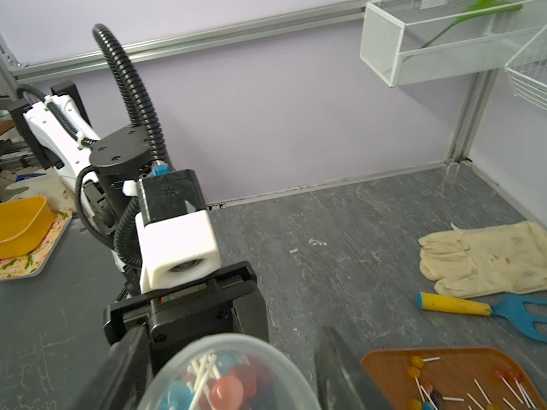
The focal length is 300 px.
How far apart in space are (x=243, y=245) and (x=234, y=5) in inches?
18.47

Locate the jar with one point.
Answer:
[260,362]

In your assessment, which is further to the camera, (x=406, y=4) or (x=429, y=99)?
(x=429, y=99)

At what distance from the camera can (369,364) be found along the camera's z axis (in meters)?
0.514

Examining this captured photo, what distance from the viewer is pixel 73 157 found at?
311 mm

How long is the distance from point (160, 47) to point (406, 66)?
45.6 cm

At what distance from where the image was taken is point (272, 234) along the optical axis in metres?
0.711

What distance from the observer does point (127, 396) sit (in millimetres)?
78

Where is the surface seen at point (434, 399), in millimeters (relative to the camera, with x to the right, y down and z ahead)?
(216, 248, 479)

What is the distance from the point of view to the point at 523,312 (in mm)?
563

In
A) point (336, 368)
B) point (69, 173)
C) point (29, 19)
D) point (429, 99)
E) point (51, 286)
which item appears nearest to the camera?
point (336, 368)

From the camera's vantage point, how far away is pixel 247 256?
0.671m

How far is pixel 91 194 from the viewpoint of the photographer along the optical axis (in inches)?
10.23

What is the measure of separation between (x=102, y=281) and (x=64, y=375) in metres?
0.177

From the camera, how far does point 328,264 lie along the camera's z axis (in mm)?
645

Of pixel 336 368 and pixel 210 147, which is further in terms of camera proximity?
pixel 210 147

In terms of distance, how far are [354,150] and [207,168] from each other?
0.381 meters

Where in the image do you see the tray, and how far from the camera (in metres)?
(389, 376), 0.502 metres

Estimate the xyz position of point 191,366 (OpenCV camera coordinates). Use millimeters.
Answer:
(-28, 50, 103)
